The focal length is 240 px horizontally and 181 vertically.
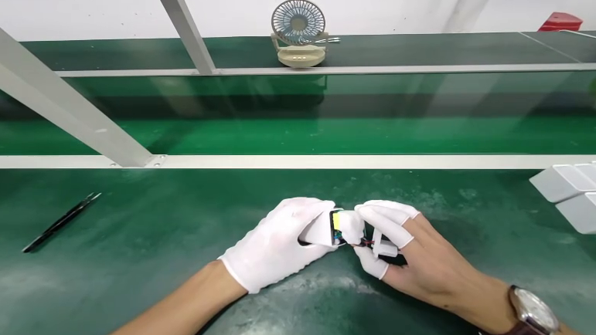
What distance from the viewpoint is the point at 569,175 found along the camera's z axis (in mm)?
350

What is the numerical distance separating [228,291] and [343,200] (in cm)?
21.0

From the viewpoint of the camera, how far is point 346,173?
435 millimetres

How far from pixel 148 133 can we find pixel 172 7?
39.5 centimetres

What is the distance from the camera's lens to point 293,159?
1.355 ft

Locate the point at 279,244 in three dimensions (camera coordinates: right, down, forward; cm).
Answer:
(-1.9, 10.9, 28.3)

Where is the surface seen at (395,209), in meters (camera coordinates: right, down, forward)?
(0.110, 0.061, 0.275)

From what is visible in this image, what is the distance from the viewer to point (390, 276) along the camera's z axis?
270 millimetres

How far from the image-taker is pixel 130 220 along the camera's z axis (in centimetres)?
41.0

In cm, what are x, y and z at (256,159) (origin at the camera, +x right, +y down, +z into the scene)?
(-7.1, -1.9, 42.8)

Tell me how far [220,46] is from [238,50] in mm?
74

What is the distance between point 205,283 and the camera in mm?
285

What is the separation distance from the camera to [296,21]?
23.59 inches

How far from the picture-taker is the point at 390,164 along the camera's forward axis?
0.394 meters

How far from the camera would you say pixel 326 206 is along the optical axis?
32.1 centimetres
